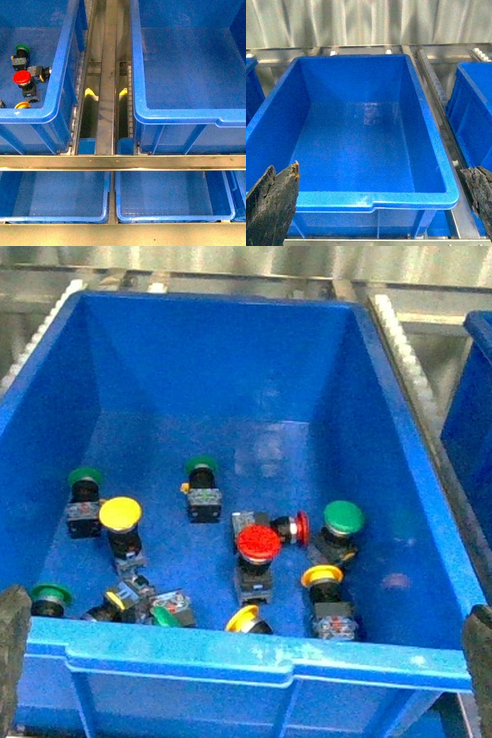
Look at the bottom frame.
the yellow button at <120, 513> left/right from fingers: 81 mm to the left
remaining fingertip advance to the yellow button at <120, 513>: 359 mm
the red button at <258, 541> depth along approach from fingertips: 323 mm
